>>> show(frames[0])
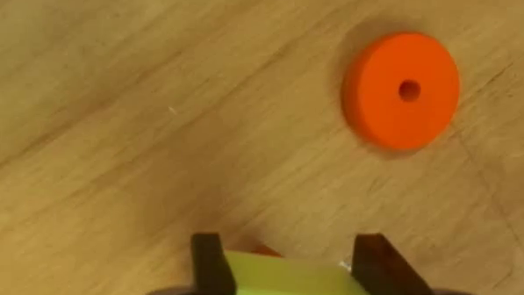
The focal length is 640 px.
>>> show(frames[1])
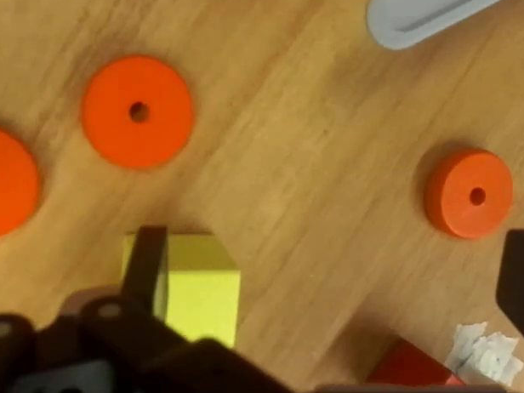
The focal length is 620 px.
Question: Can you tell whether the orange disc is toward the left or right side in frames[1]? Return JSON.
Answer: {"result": "left"}

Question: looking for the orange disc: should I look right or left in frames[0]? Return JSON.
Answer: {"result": "right"}

